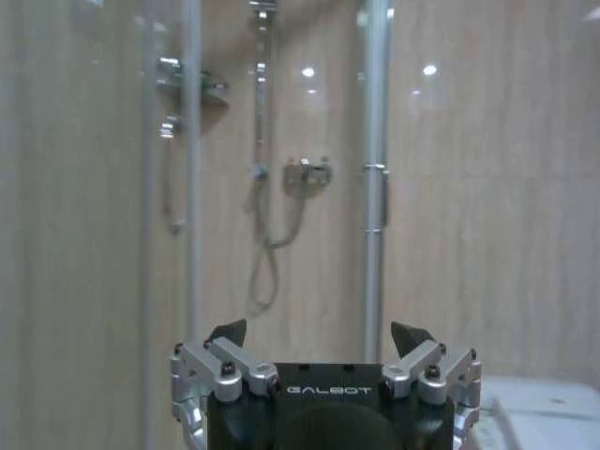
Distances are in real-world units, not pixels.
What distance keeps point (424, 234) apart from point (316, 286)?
0.47m

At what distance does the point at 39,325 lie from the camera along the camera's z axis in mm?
647

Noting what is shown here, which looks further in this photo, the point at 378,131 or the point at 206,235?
the point at 206,235

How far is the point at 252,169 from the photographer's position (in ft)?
4.30

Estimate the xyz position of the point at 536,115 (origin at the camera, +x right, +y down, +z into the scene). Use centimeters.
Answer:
(93.0, -32.5, 122.5)

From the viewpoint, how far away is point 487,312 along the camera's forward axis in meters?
1.24

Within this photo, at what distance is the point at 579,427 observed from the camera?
36.36 inches

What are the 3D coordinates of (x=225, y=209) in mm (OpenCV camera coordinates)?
(-336, -49, 1313)

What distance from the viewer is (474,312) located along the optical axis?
4.076 feet

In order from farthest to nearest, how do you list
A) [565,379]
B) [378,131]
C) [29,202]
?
[565,379] → [378,131] → [29,202]

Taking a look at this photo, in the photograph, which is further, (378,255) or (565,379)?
(565,379)

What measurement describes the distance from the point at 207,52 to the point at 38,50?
67.0 centimetres

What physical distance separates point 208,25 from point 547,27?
1.37 meters

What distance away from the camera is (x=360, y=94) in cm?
121.4

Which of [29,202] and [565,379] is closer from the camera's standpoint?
[29,202]

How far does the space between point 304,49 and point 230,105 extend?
1.186ft

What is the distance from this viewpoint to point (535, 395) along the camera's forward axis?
1041 mm

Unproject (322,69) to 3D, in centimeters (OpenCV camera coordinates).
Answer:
(7.5, -49.1, 129.9)

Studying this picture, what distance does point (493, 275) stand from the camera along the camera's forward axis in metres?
1.24

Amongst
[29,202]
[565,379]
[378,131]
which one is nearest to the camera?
[29,202]

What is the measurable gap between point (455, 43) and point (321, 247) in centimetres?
82.6

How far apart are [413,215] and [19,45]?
1230 millimetres

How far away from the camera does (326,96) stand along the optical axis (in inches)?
51.09
